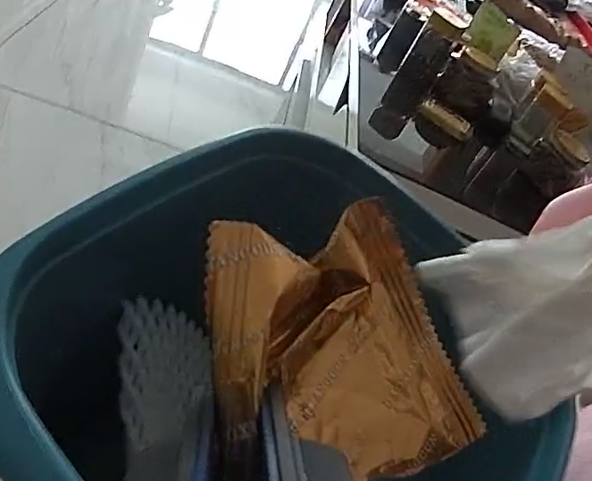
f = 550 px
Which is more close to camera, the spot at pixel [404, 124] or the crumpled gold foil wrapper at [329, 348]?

Out of the spot at pixel [404, 124] and the crumpled gold foil wrapper at [329, 348], closest to the camera is the crumpled gold foil wrapper at [329, 348].

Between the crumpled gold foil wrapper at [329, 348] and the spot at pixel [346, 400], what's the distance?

Measured in 3D, the distance from the crumpled gold foil wrapper at [329, 348] to the spot at pixel [346, 400] is 14 millimetres.

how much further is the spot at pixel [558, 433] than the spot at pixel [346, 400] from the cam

Subtracting the depth of the spot at pixel [346, 400] from that of the spot at pixel [558, 433] gives 60 millimetres.

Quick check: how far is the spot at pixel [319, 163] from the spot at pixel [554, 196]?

A straight line from the spot at pixel [319, 163] to the spot at pixel [554, 196] would be 848 millimetres long.

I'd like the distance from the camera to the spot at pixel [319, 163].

The distance between the lens and the spot at pixel [319, 163] is 249 millimetres.

